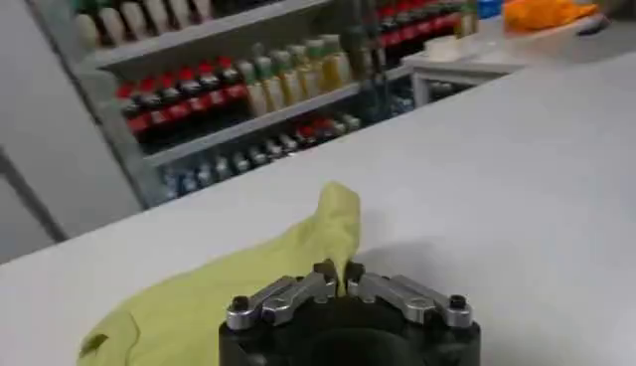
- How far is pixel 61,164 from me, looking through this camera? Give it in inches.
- 62.9 in
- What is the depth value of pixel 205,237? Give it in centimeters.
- 43.1 cm
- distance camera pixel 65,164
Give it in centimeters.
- 160.2 cm
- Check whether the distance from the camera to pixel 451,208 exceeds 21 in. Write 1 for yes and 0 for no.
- 0
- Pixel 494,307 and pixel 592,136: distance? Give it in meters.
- 0.304 m
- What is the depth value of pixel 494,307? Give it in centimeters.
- 23.0 cm
